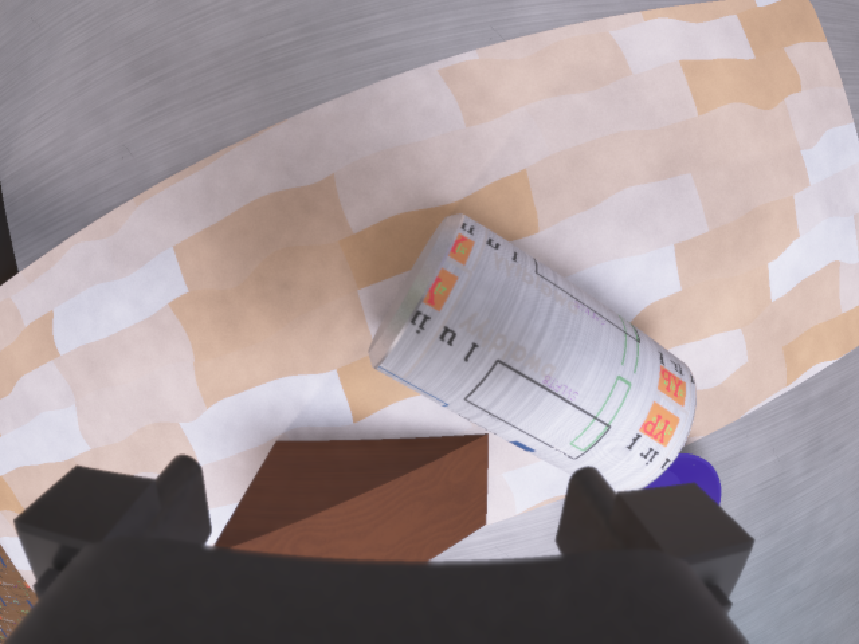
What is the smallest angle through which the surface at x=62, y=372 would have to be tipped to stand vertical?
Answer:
90 deg
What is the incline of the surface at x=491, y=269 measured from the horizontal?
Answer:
40 deg
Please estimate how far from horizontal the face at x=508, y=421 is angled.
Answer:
38 deg
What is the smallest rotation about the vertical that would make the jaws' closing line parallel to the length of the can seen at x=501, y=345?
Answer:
28 deg
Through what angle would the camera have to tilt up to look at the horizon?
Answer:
78 deg
